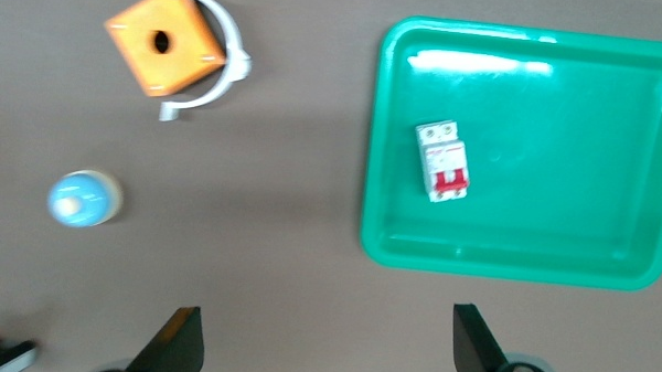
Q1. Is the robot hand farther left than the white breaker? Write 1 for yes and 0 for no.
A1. 1

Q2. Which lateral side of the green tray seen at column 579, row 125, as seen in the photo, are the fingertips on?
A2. Left

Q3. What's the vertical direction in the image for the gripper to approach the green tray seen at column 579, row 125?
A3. Up

